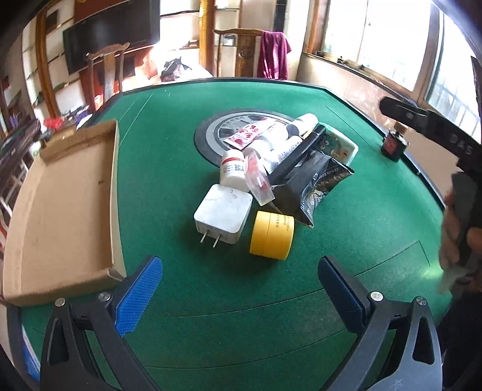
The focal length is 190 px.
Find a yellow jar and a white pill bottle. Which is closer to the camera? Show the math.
Yellow jar: pixel (271, 235), depth ≈ 14.3 cm
White pill bottle: pixel (232, 169), depth ≈ 19.0 cm
Depths: 14.3 < 19.0
Closer: yellow jar
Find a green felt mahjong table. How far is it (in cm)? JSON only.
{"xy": [346, 246], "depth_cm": 17.9}
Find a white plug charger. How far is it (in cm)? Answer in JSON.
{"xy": [223, 214], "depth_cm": 16.4}
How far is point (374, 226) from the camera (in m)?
0.200
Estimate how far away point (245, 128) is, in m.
0.291
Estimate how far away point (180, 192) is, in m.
0.207
